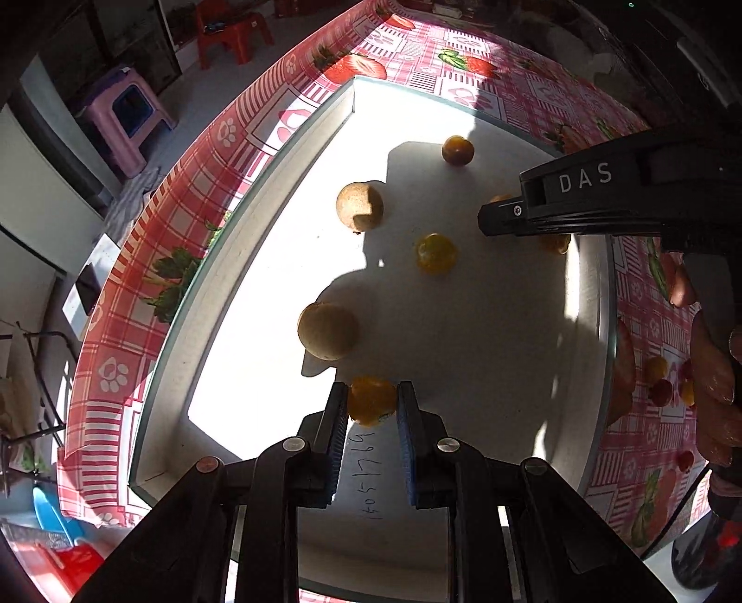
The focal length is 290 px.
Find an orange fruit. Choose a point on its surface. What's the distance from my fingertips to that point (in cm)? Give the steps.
Where the fingertips would meet: pixel (373, 391), depth: about 13.1 cm
Orange fruit: pixel (371, 400), depth: about 11.5 cm
Forward = object depth - fingertip depth = 11.5 - 13.1 = -1.6 cm
Right of the fingertips: about -0.1 cm
Down from the fingertips: about 0.0 cm
Straight-line distance = sqrt(forward^2 + right^2 + down^2) = sqrt((-1.6)^2 + (-0.1)^2 + 0.0^2) = 1.6 cm
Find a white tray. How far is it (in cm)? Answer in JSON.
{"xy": [259, 217], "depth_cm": 13.8}
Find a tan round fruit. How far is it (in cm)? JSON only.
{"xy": [327, 336], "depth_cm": 11.6}
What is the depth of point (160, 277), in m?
0.118
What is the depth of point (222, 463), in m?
0.067
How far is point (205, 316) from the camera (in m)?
0.121
